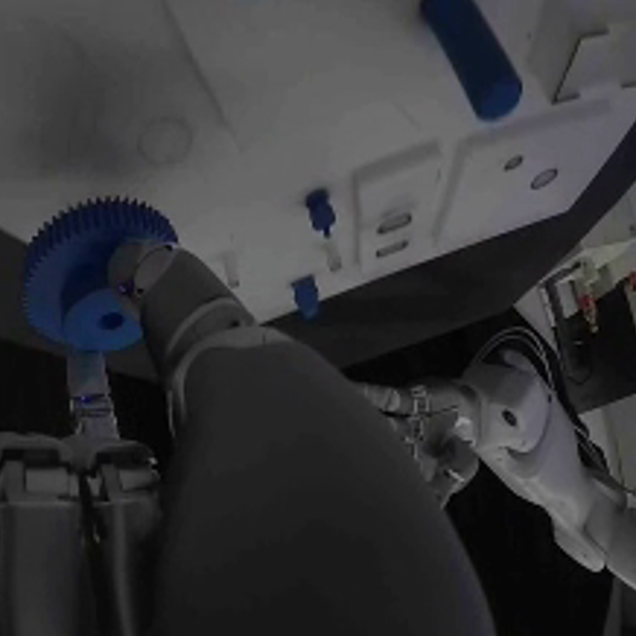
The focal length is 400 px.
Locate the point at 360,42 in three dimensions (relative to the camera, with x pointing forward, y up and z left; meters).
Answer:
(0.127, 0.074, -0.019)

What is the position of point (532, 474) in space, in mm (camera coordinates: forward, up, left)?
(455, -139, -276)

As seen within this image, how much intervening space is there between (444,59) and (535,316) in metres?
1.541

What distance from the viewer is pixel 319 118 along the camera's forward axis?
154mm

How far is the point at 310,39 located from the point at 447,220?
0.653 ft

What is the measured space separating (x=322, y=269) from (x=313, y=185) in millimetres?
110

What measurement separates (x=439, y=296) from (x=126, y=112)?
1.468 feet

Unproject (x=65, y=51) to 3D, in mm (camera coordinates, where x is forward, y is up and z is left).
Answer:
(96, 72, 71)

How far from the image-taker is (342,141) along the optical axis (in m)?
0.195

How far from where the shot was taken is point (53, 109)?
110 mm

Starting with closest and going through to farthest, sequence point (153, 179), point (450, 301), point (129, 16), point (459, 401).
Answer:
point (129, 16), point (153, 179), point (459, 401), point (450, 301)

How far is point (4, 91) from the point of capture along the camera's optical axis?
0.306ft

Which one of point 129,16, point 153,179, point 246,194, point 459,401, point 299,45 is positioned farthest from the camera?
point 459,401

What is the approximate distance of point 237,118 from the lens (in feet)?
0.457

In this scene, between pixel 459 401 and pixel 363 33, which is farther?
pixel 459 401

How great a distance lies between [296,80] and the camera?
0.133 m

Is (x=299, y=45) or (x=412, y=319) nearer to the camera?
(x=299, y=45)

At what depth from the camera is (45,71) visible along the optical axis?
0.097 meters

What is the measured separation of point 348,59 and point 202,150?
70mm

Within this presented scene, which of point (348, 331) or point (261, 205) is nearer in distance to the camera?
point (261, 205)

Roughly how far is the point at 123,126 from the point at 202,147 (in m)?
0.037

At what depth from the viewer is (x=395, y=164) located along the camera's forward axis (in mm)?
219

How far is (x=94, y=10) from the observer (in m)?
0.091
